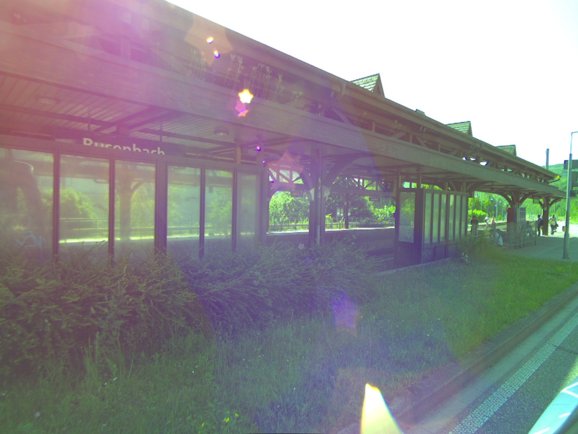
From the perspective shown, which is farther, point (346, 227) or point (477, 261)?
point (346, 227)

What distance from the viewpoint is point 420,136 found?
13.2 m

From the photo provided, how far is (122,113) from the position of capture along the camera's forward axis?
16.7ft

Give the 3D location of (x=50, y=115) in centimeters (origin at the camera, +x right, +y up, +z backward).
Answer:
(-359, 147, -536)

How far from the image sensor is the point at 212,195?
5.47m

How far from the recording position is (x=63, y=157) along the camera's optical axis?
407 cm

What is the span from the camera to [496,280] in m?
7.38

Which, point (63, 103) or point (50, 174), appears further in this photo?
point (63, 103)

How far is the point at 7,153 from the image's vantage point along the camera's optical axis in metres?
3.69

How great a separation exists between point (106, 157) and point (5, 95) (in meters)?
1.33

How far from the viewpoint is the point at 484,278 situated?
774cm

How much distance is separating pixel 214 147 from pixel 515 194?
71.8 feet

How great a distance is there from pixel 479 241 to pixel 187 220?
30.0 feet

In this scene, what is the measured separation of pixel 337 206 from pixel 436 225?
2880 cm

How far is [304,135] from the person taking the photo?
6.09 meters

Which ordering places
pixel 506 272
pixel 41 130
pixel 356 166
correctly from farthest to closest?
pixel 356 166 → pixel 506 272 → pixel 41 130

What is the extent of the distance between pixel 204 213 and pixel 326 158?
4.76 meters

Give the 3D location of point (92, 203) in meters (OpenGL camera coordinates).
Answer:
(-2.36, 0.16, -4.29)

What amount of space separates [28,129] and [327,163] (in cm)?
724

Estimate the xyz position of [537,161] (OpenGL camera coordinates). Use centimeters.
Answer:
(1592, 341, -2307)

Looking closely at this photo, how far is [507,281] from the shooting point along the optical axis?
735cm

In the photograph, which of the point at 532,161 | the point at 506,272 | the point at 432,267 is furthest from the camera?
the point at 532,161

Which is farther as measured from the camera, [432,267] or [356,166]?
[356,166]
